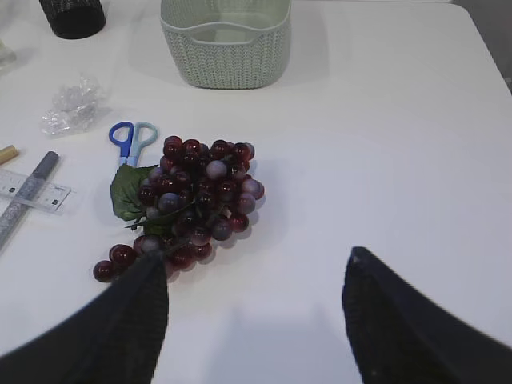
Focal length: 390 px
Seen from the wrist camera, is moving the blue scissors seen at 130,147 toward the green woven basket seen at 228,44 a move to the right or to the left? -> Right.
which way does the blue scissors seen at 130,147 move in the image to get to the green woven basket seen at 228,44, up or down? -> Up.
